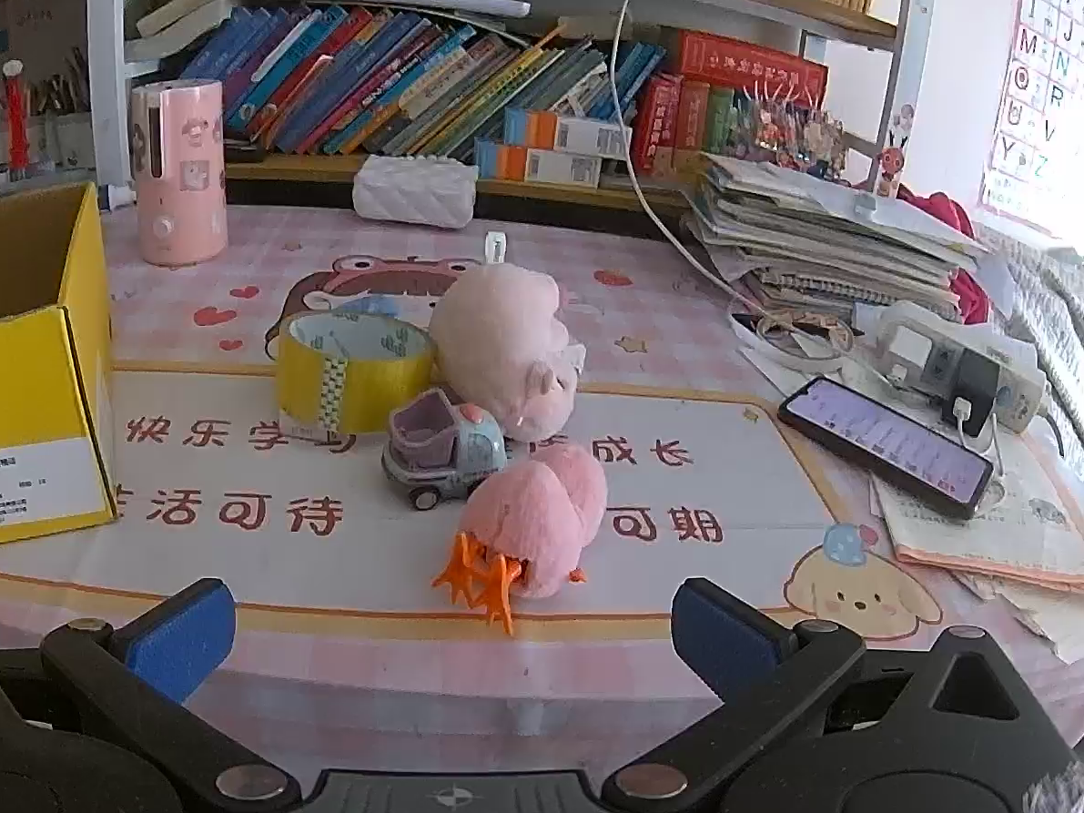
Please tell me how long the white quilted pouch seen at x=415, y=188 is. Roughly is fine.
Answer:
12 centimeters.
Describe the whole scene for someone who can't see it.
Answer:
A desk with a pink checked, cartoon-printed cover holds plush toys, a toy truck, a roll of tape and a yellow box. Behind them is a shelf of leaning books, with stacked papers, a phone and a power strip on the right. The dark jaws of a gripper with blue pads reach in from the bottom.
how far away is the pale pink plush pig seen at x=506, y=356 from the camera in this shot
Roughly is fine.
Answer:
36 centimeters.
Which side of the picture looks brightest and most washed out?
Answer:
The upper right side
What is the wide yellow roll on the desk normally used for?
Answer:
It is packing tape, normally used for sealing boxes and parcels.
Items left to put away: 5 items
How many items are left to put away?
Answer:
There are 5 items left to put away.
